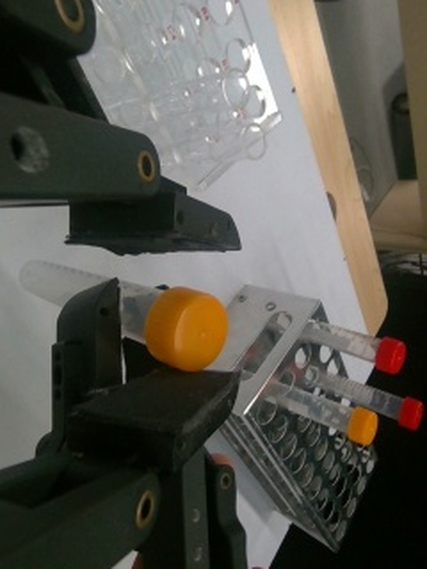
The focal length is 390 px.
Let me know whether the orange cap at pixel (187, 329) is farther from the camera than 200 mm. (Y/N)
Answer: N
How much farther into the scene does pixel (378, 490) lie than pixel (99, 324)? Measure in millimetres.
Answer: about 819 mm
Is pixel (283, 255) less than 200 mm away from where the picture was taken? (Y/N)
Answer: N
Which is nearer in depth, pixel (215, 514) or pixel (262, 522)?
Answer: pixel (215, 514)
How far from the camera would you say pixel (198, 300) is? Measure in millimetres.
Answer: about 105 mm
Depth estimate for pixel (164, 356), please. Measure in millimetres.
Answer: about 92 mm
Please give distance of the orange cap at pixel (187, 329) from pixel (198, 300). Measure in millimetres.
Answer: about 8 mm
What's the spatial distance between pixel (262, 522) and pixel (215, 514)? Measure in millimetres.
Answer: about 342 mm
